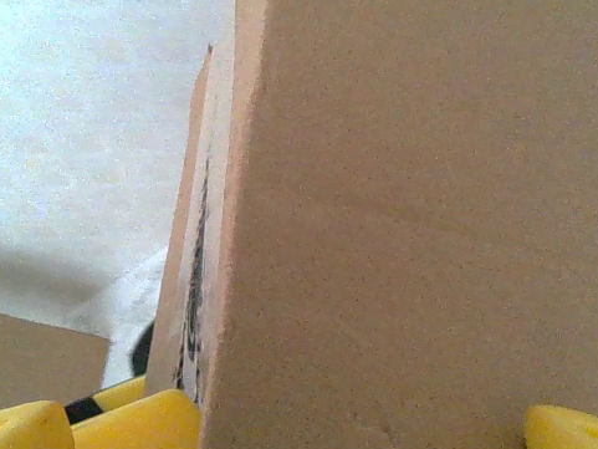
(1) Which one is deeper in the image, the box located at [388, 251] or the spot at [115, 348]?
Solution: The spot at [115, 348].
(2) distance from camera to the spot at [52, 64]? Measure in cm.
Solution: About 35.6 cm.
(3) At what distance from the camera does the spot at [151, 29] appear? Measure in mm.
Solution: About 343 mm.
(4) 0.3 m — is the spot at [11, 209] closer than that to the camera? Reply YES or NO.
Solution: NO.
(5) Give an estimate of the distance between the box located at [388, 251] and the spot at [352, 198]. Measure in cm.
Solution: About 1.2 cm.
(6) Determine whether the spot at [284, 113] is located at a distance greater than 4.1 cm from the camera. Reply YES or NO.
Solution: YES.
